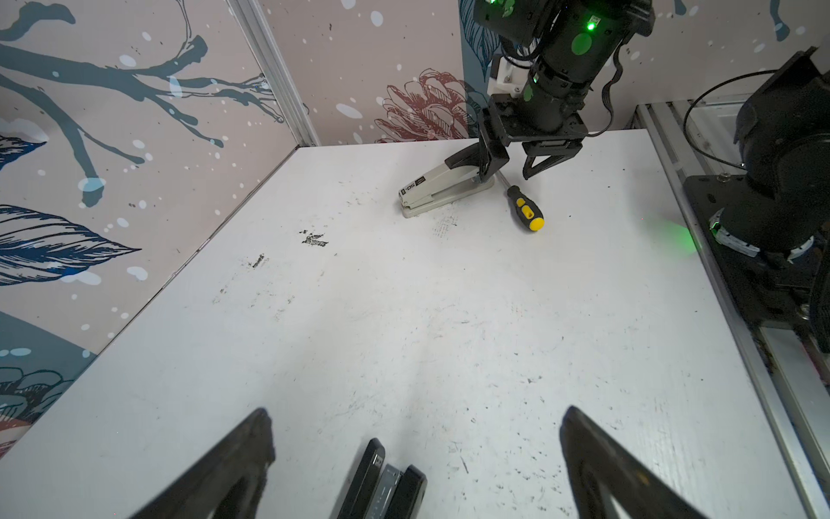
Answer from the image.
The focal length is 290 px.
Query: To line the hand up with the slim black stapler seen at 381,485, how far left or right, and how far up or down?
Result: left 2.2 cm; down 15.6 cm
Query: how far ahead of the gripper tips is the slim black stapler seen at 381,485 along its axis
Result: 6.1 cm
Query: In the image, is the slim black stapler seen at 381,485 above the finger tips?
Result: no
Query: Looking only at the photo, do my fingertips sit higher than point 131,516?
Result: yes
